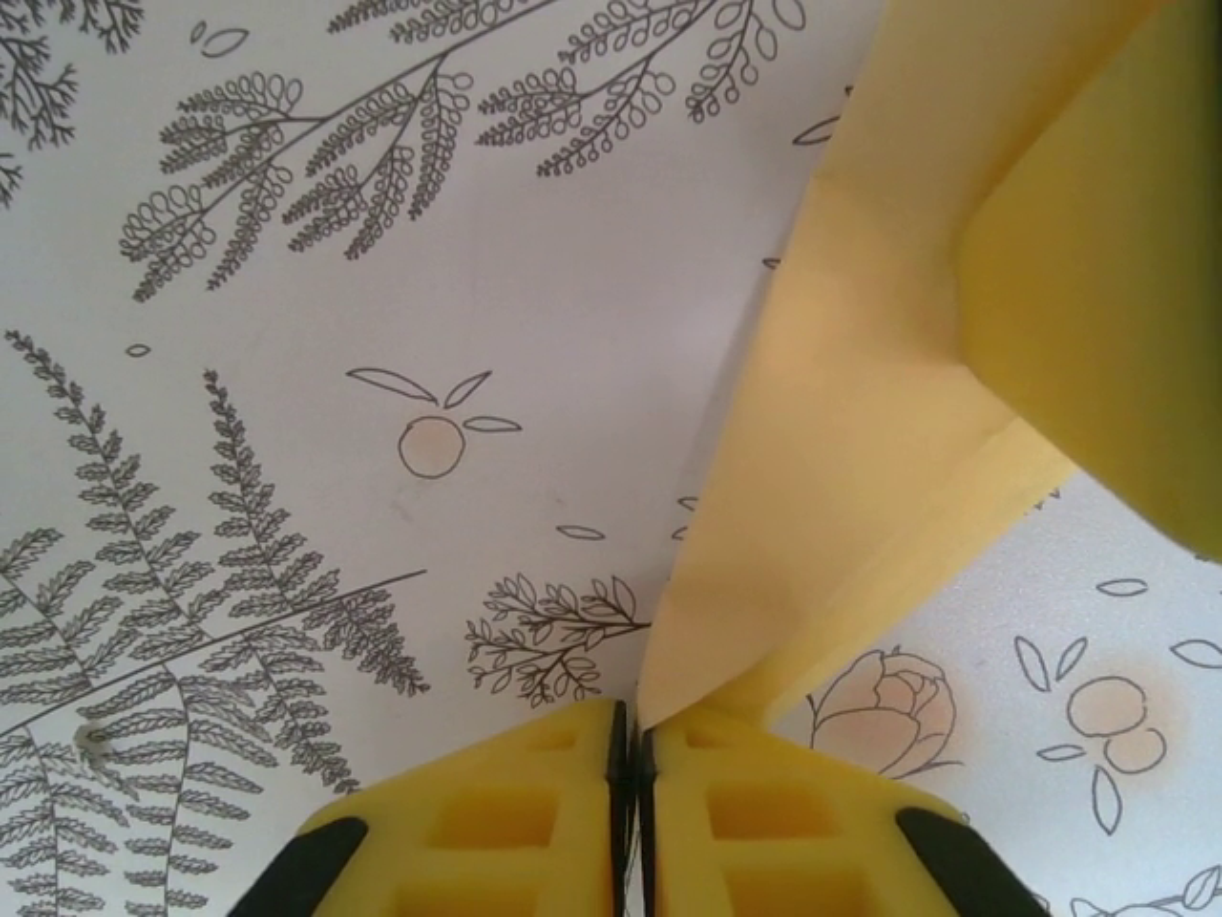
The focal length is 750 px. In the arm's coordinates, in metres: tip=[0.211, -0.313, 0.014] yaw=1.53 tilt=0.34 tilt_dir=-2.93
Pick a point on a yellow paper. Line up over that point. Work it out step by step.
Yellow paper: pixel (862, 480)
Where the gripper would land: (632, 725)
Gap right in the picture ≈ 0.027 m
Gap up in the picture ≈ 0.032 m
Picture right, in the arm's axes = (cos(yaw), sin(yaw)) = (cos(1.53), sin(1.53)) = (0.041, 0.999)
Picture up, in the arm's axes = (-sin(yaw), cos(yaw)) = (-0.999, 0.041)
Move = gap right × picture right + gap up × picture up = 0.027 × (0.041, 0.999) + 0.032 × (-0.999, 0.041) = (-0.031, 0.028) m
Target = tip + move = (0.211, -0.313) + (-0.031, 0.028) = (0.180, -0.285) m
Length of the move = √((-0.031)² + 0.028²) = 0.042 m
Lined up before the move (within 0.02 m)? 0.042 ≥ 0.02, so no
